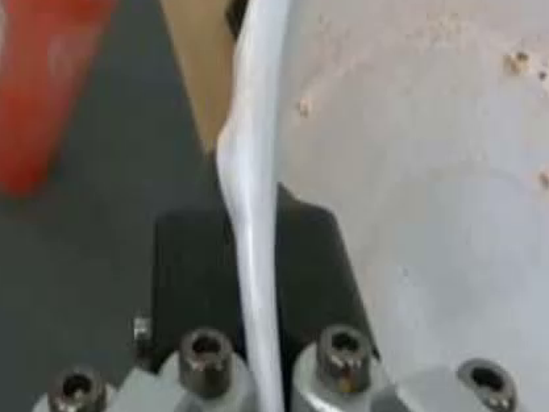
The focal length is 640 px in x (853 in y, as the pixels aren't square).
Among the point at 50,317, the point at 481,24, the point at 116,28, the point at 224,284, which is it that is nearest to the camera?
the point at 224,284

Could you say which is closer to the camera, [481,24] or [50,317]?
[481,24]

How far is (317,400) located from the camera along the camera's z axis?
0.316ft

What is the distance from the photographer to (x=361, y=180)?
0.625 feet

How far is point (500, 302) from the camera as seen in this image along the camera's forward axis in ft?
0.68

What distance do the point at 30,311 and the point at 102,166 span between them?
0.12m

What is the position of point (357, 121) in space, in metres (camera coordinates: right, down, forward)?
(0.023, -0.019, 0.191)

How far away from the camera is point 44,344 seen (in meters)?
0.42

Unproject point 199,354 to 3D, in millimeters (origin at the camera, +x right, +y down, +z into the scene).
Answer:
(-12, 17, 97)

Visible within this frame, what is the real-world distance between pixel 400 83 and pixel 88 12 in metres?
0.23

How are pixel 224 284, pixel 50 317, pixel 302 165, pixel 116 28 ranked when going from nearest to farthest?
pixel 224 284 < pixel 302 165 < pixel 50 317 < pixel 116 28

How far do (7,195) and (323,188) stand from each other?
1.119 ft

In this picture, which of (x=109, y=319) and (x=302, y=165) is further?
(x=109, y=319)

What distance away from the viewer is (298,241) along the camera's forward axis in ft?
0.40

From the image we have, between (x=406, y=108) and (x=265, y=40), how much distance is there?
9.1 cm

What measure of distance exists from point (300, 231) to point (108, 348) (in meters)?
0.35

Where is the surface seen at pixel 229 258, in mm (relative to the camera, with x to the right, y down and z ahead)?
(-9, 7, 117)

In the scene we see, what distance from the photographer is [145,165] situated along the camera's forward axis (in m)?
0.54

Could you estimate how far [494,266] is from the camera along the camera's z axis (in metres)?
0.21

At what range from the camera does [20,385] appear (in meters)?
0.40

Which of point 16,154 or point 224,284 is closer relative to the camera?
point 224,284

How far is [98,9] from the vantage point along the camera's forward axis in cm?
37.1

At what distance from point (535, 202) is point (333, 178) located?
71mm
